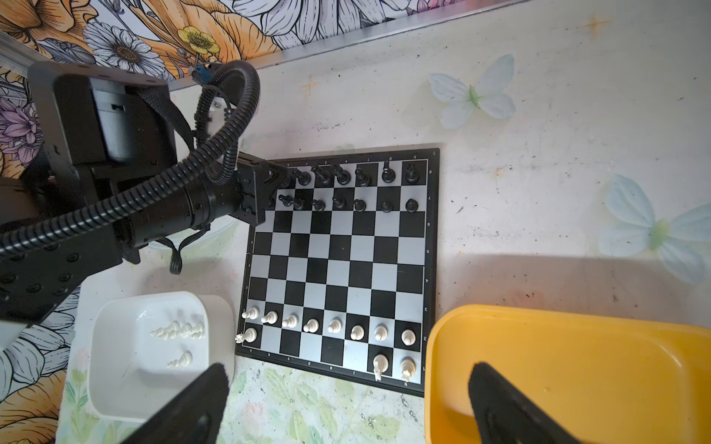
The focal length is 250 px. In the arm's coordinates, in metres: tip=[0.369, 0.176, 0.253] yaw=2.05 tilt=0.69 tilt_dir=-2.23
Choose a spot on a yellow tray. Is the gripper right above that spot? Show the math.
Yellow tray: pixel (618, 376)
Spot straight below the gripper: (406, 305)
Offset right in the picture ≈ 0.204 m
Offset up in the picture ≈ -0.059 m
Picture right, in the arm's axes = (cos(yaw), sin(yaw)) = (cos(2.05), sin(2.05)) = (-0.461, 0.887)
Picture up, in the arm's axes = (-sin(yaw), cos(yaw)) = (-0.887, -0.461)
Move = offset right × picture right + offset up × picture up = 0.204 × (-0.461, 0.887) + (-0.059) × (-0.887, -0.461) = (-0.042, 0.208) m
Target = tip + move = (0.369, 0.176) + (-0.042, 0.208) = (0.327, 0.384) m
Distance to move = √((-0.042)² + 0.208²) = 0.212 m
Lined up (within 0.02 m)? 0.212 ≥ 0.02, so no
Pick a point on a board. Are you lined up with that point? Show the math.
Board: pixel (344, 264)
Spot straight below the gripper: (406, 305)
Offset right in the picture ≈ -0.082 m
Offset up in the picture ≈ 0.049 m
Picture right, in the arm's axes = (cos(yaw), sin(yaw)) = (cos(2.05), sin(2.05)) = (-0.461, 0.887)
Picture up, in the arm's axes = (-sin(yaw), cos(yaw)) = (-0.887, -0.461)
Move = offset right × picture right + offset up × picture up = -0.082 × (-0.461, 0.887) + 0.049 × (-0.887, -0.461) = (-0.006, -0.095) m
Target = tip + move = (0.369, 0.176) + (-0.006, -0.095) = (0.363, 0.081) m
Distance to move = √((-0.006)² + (-0.095)²) = 0.095 m
Lined up (within 0.02 m)? 0.095 ≥ 0.02, so no
